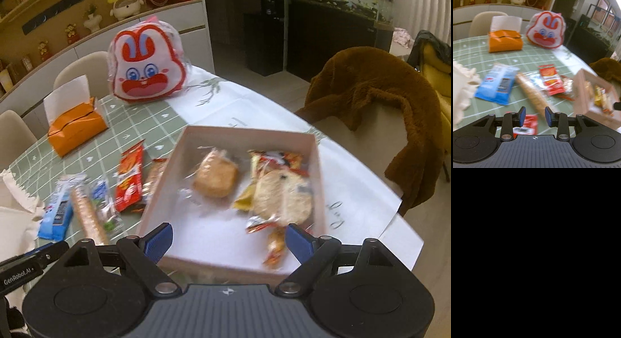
1. how far is it the green checked tablecloth at column 474, row 54 to the red packet at column 530, row 124
0.339 meters
2. how far is it point column 613, row 82 to point column 526, row 129
0.769 meters
3. how far is it point column 458, row 114 to point column 514, row 81
0.186 meters
